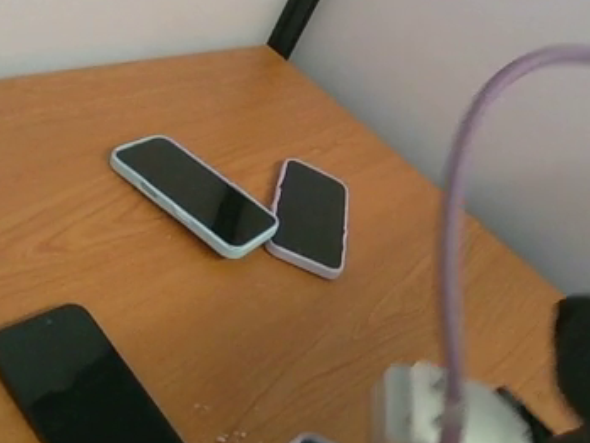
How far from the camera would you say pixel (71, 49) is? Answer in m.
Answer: Approximately 0.652 m
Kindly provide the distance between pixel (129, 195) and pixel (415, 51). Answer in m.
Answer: Approximately 0.463 m
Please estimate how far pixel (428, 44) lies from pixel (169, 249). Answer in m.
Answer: Approximately 0.479 m
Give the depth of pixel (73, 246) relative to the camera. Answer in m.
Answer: Approximately 0.489 m
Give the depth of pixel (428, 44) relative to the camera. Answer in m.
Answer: Approximately 0.844 m
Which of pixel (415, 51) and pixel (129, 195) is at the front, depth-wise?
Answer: Pixel (129, 195)
